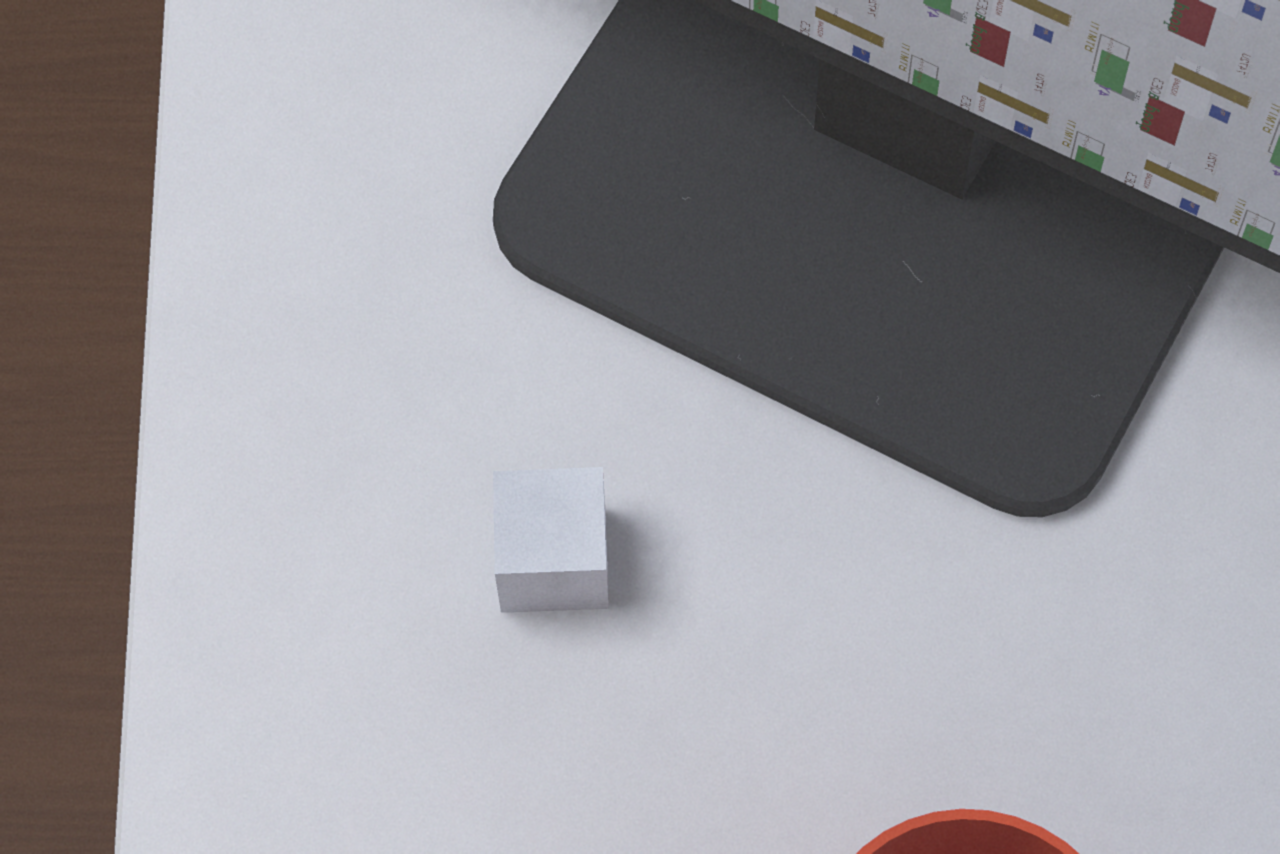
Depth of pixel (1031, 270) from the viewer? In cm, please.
approximately 97.3 cm

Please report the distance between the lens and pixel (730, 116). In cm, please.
approximately 99.8 cm

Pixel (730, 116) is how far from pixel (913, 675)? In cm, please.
approximately 20.2 cm

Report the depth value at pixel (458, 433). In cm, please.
approximately 96.4 cm

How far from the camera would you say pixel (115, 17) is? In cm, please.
approximately 203.9 cm

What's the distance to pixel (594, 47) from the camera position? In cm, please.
approximately 101.0 cm

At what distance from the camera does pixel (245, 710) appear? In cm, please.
approximately 92.7 cm

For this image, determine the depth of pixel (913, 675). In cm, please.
approximately 92.8 cm

